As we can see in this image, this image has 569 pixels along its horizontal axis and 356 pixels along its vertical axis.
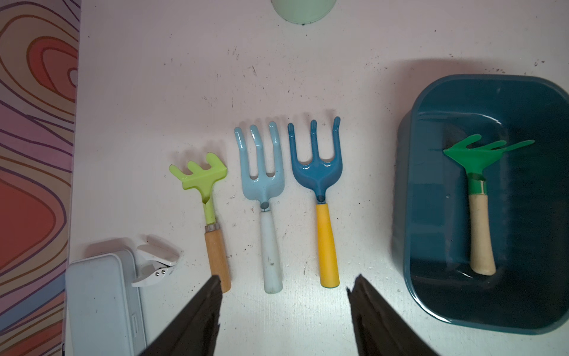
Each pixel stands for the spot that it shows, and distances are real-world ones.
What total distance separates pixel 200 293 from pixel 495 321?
29.3 centimetres

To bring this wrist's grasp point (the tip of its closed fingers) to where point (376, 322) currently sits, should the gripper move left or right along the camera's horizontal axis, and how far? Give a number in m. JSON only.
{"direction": "right", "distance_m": 0.032}

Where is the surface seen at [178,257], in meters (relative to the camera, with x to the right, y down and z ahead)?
(-0.160, 0.116, 0.298)

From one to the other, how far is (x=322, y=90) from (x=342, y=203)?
0.158 meters

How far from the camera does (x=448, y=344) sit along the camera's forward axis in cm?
25.9

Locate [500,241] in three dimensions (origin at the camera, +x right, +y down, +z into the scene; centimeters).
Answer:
(27.8, 8.0, 25.6)

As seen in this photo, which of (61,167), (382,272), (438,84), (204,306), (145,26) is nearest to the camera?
(204,306)

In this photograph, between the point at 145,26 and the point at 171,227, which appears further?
the point at 145,26

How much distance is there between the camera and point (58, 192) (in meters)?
0.359

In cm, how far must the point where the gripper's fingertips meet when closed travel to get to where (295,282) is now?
20.8

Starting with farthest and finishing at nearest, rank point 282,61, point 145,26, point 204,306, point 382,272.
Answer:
point 145,26, point 282,61, point 382,272, point 204,306

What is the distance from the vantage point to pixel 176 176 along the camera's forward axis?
290 mm

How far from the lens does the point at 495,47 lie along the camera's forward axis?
0.906 ft

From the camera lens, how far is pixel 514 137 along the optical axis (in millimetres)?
257

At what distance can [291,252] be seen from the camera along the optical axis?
11.22 inches

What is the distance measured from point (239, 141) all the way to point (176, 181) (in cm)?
11.7

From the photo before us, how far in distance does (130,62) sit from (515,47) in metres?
0.578

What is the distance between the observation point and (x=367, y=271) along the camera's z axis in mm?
274

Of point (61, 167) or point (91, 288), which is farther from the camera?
point (61, 167)

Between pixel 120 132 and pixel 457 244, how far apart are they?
521 mm

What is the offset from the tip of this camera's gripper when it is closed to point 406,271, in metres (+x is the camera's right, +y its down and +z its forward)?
(0.127, 0.043, 0.112)

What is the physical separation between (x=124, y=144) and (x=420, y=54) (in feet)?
1.545

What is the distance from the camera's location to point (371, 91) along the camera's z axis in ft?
0.947

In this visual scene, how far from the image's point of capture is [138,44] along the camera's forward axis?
1.084 ft

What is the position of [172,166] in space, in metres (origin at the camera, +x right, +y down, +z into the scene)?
(-0.156, -0.012, 0.275)

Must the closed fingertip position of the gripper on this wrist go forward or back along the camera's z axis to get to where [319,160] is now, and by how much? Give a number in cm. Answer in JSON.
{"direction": "forward", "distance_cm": 18.6}

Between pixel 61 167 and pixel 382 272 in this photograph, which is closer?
pixel 382 272
